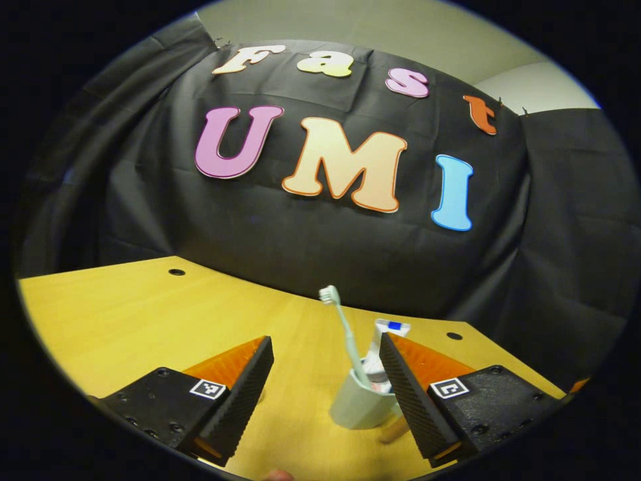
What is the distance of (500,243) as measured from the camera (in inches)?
23.27

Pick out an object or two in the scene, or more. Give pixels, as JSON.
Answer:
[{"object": "toothbrush", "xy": [352, 346]}]

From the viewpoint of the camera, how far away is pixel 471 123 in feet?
1.895

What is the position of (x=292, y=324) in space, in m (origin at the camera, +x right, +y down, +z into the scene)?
(-0.061, 0.199, 0.415)

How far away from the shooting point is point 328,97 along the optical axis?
57.8 centimetres

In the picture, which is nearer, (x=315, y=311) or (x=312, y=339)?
(x=312, y=339)

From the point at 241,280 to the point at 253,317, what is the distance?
236mm

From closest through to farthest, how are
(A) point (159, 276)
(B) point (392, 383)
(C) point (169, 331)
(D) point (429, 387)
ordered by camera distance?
1. (D) point (429, 387)
2. (B) point (392, 383)
3. (C) point (169, 331)
4. (A) point (159, 276)

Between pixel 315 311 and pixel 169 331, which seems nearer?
pixel 169 331

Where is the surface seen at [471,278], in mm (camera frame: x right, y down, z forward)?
(534, 148, 610)

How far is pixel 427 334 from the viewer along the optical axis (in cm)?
43.3

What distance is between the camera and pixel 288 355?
0.291 meters

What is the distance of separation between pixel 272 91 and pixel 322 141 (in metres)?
0.326

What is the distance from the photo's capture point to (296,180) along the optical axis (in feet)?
1.956

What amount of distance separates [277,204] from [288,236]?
4.49 inches

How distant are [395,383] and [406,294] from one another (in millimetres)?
586

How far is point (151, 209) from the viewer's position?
23.14 inches

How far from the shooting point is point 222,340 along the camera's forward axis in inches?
11.38
